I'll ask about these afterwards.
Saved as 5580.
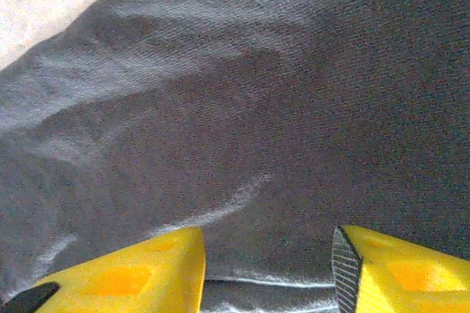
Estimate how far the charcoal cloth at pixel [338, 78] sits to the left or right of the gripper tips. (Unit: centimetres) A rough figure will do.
It comes to 2 centimeters to the right.
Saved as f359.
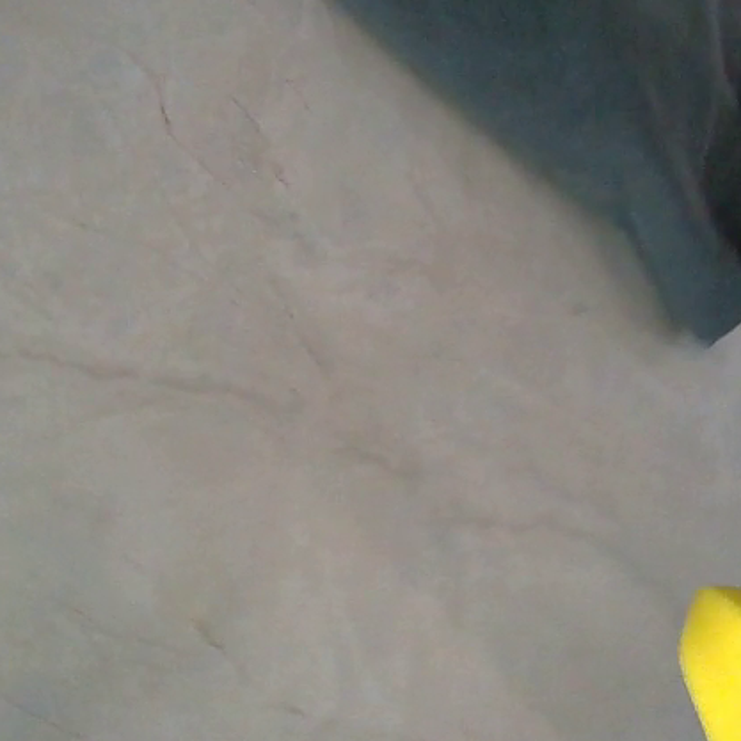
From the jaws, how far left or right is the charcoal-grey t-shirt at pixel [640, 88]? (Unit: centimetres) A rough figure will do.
Close to 13 centimeters to the right.
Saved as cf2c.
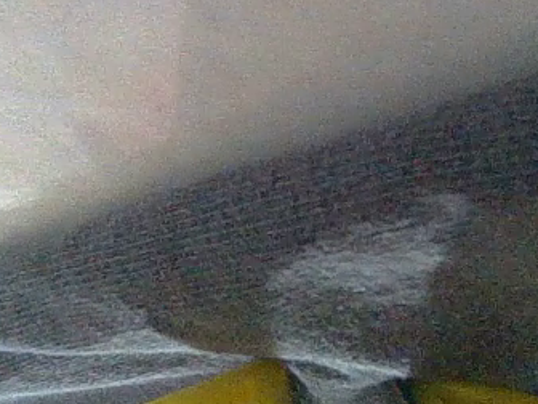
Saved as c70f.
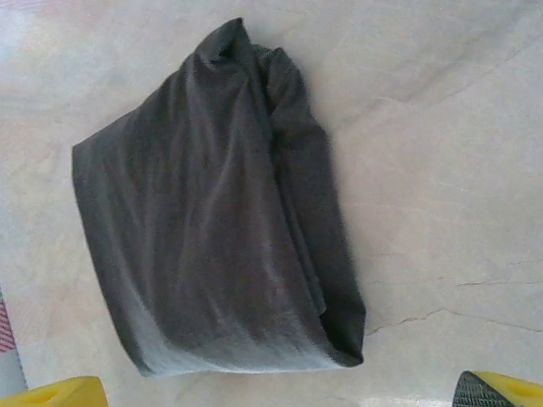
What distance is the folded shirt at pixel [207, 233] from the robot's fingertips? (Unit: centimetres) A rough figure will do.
18 centimeters, roughly.
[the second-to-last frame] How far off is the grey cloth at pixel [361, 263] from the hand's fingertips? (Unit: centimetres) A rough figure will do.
That's about 3 centimeters.
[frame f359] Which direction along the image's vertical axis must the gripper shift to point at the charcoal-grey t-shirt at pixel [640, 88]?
It's up.
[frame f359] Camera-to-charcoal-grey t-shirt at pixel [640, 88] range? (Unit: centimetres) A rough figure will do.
Looks like 28 centimeters.
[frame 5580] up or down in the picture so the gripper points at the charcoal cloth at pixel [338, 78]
The answer is up.
